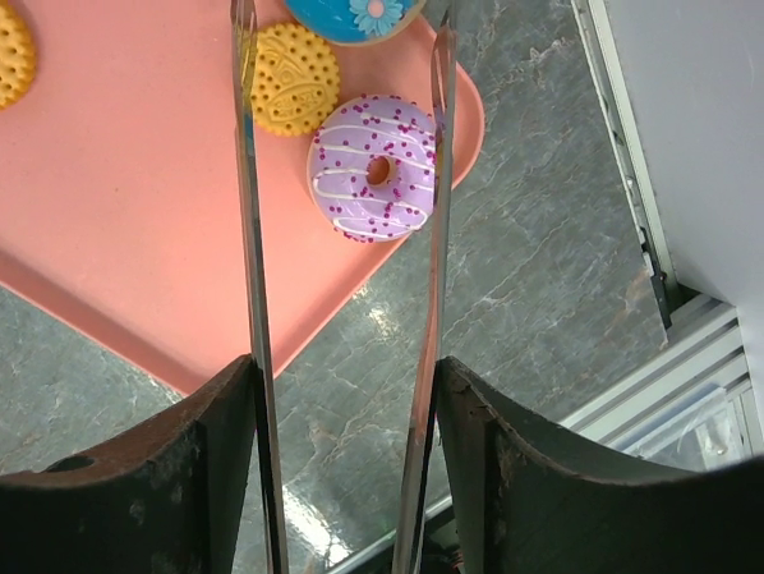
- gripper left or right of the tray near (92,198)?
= right
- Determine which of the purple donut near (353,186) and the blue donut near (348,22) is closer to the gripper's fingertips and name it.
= purple donut
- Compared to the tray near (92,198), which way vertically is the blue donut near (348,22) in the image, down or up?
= up
